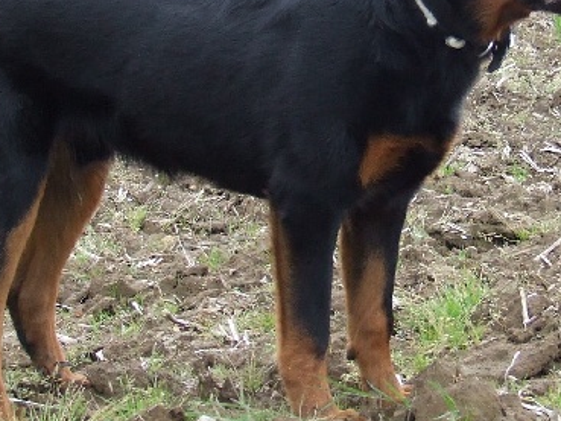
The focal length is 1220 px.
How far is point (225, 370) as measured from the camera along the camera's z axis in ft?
16.8

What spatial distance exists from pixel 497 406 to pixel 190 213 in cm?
389

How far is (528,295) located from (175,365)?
1.57 m

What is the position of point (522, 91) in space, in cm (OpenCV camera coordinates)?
(191, -94, 953)

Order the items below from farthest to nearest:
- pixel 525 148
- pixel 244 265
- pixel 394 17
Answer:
1. pixel 525 148
2. pixel 244 265
3. pixel 394 17

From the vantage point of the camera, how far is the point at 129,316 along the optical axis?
6074 millimetres

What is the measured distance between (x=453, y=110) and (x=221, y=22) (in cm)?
103

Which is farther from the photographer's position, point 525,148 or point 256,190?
point 525,148

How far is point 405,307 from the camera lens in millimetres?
5671

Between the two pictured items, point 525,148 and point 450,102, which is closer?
point 450,102

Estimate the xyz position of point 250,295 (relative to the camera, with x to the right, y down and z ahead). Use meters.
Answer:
(-0.15, 0.42, 6.11)

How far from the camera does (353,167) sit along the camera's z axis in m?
4.48

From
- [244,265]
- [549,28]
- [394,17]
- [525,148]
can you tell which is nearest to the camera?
[394,17]

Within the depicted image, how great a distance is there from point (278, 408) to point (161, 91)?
1.34 m

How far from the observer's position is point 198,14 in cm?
500

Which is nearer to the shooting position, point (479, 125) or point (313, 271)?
point (313, 271)

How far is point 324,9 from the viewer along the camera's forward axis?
469cm

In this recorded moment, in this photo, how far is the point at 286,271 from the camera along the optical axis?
456 centimetres

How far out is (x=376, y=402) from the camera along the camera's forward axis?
4.74 m

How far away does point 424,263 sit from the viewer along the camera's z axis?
6.26 m

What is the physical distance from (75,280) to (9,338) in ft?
1.98

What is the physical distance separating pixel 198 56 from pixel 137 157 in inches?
21.1

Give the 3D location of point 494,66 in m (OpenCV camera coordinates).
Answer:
(0.86, -0.58, 4.85)
